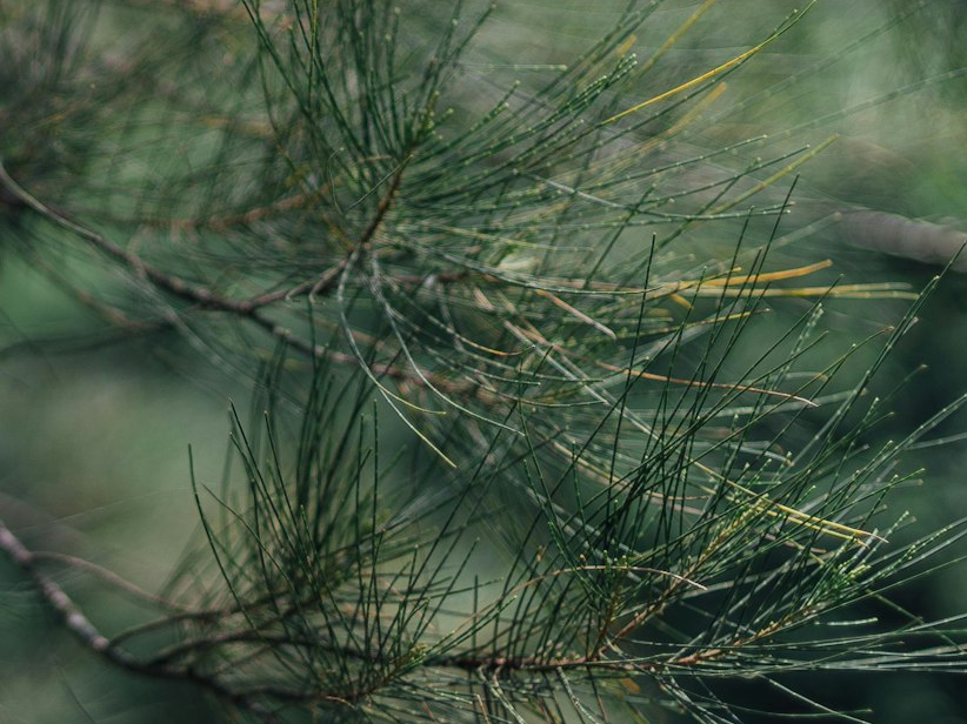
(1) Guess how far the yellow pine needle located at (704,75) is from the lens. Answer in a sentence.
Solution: The yellow pine needle located at (704,75) sits 59cm from the camera.
